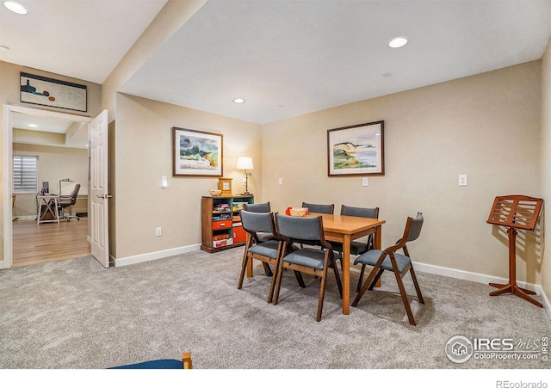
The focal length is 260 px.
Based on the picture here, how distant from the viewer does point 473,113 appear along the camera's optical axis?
9.14 feet

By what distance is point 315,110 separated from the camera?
4.14 m

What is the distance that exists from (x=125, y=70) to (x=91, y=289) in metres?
2.49

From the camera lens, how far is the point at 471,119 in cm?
280

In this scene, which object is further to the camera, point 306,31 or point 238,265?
point 238,265

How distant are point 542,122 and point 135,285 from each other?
169 inches

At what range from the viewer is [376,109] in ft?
11.5

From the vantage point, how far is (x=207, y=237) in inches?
162

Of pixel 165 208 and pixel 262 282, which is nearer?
pixel 262 282

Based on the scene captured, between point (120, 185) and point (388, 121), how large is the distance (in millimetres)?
3667

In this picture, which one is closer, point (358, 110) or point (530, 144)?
point (530, 144)

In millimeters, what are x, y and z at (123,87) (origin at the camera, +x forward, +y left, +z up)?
(3205, 1905, 1338)

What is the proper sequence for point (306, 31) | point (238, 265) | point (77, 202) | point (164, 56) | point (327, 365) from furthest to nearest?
1. point (77, 202)
2. point (238, 265)
3. point (164, 56)
4. point (306, 31)
5. point (327, 365)

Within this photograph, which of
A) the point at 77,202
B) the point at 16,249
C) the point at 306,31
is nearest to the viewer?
the point at 306,31

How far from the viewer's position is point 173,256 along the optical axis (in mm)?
3807

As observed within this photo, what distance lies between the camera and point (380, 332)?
71.9 inches

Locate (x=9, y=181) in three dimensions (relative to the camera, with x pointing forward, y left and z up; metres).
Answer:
(3.21, 3.35, 0.16)

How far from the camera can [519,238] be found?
2566 mm

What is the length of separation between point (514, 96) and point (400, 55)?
4.19 feet

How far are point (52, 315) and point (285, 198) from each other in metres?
3.39

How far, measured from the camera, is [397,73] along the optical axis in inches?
109

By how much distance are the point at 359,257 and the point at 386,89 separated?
219 centimetres

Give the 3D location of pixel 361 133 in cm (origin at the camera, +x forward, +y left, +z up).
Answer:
(363, -122, 86)
